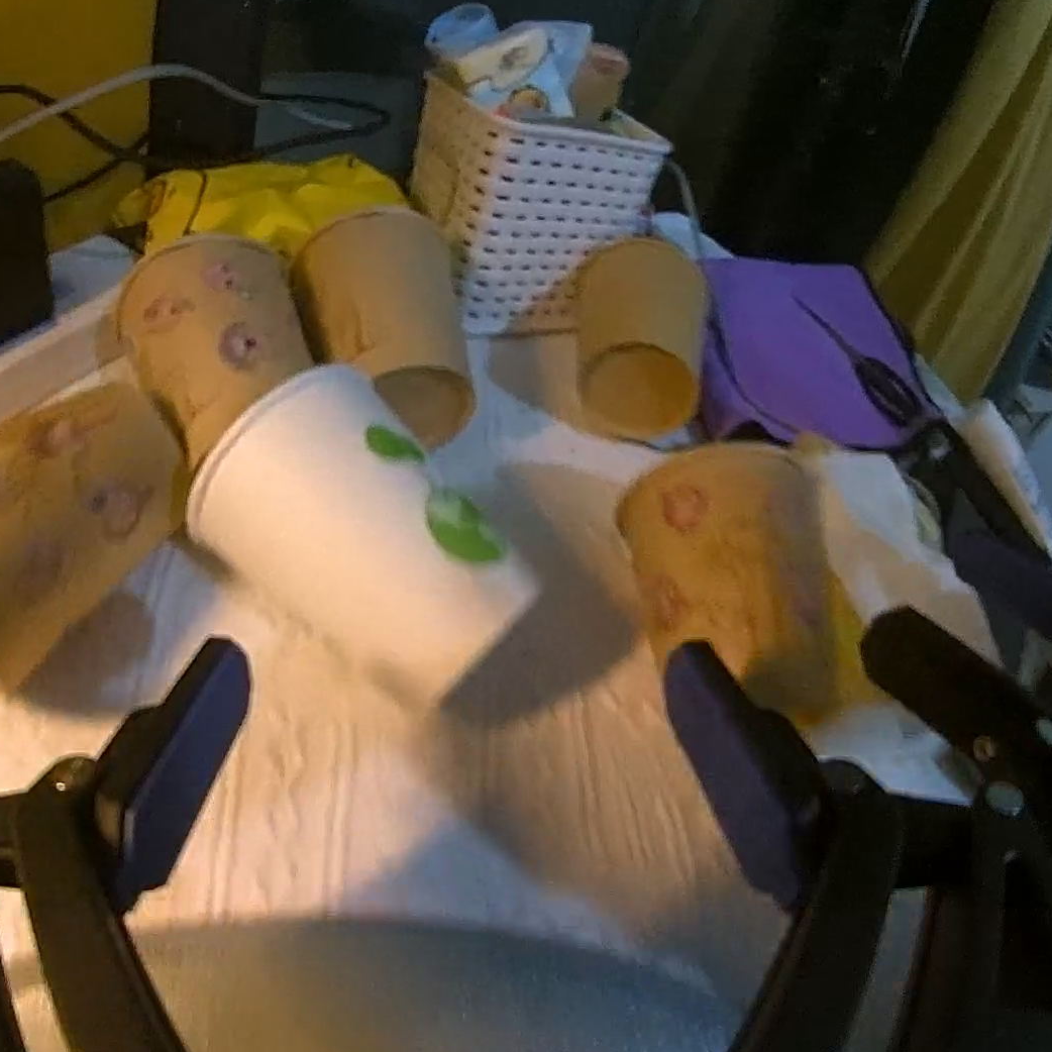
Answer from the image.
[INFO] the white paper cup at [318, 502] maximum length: 8.8 cm
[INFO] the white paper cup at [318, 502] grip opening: 5.4 cm
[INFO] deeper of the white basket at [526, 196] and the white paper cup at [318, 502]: the white basket
